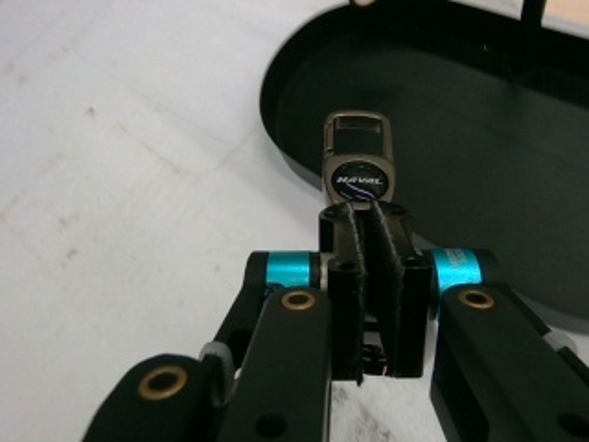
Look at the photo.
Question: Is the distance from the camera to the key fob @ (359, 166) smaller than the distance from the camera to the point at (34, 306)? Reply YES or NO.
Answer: YES

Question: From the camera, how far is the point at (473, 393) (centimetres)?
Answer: The point at (473, 393) sits about 5.9 centimetres away.

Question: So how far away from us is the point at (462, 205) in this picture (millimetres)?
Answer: 232 millimetres, roughly.

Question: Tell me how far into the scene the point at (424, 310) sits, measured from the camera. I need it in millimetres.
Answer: Its depth is about 79 millimetres.

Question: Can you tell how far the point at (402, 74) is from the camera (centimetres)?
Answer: Roughly 28.6 centimetres.

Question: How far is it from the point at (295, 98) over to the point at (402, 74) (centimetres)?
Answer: About 8.1 centimetres, straight-line.

